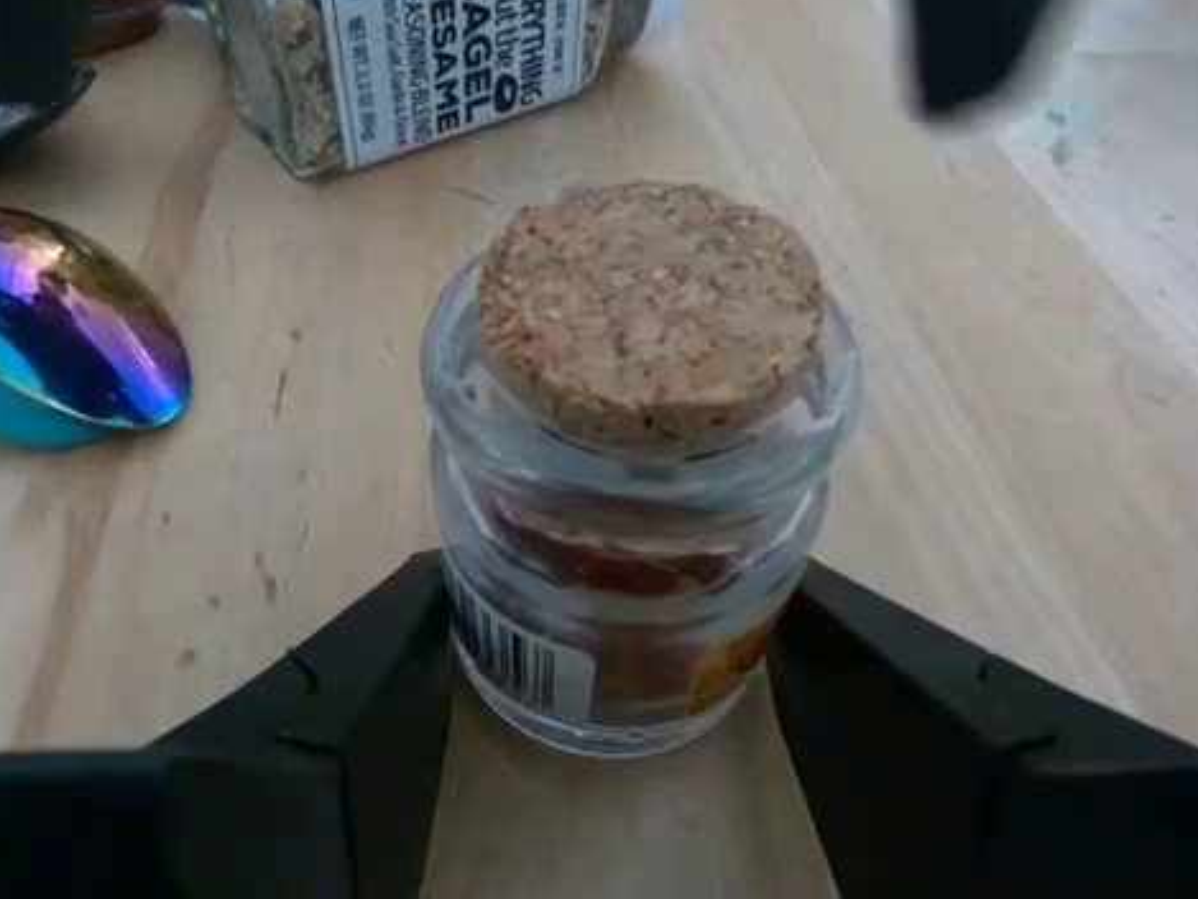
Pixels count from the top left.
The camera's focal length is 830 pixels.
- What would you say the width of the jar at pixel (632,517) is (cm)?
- 3.9 cm
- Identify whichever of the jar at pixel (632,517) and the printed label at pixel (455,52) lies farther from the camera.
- the printed label
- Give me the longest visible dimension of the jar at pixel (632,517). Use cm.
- 6.3 cm
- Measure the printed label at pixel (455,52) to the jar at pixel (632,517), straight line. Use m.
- 0.137 m
